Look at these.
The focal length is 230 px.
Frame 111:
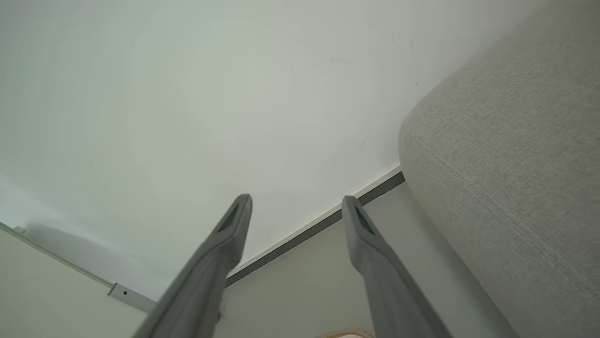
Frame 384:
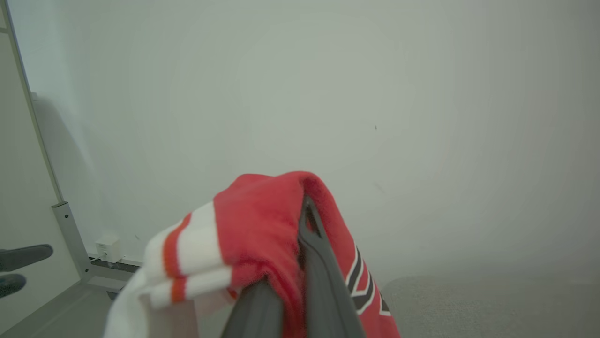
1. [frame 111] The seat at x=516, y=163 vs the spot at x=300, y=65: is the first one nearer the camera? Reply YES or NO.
YES
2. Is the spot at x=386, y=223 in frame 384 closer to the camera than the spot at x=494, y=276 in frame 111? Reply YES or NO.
NO
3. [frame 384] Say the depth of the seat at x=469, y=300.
357 millimeters
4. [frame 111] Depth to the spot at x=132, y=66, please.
549 millimeters
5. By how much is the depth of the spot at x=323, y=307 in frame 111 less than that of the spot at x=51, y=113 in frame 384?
163 millimeters
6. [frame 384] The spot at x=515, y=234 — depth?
584 millimeters
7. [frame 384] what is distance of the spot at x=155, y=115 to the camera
718 millimeters
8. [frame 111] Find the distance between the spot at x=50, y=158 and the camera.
665 millimeters
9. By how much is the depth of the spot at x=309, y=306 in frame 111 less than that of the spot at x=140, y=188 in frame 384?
146 millimeters
